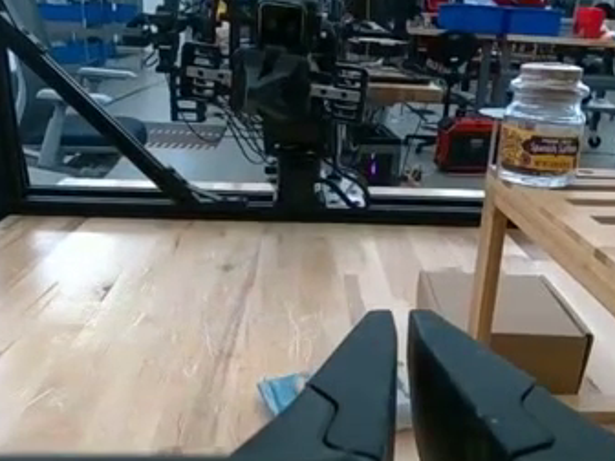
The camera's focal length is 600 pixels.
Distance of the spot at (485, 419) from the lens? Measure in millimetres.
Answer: 66 mm
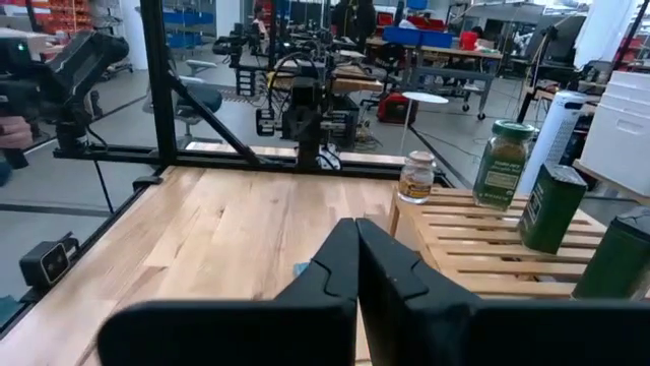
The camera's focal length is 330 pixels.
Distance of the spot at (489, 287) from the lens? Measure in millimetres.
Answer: 293 mm
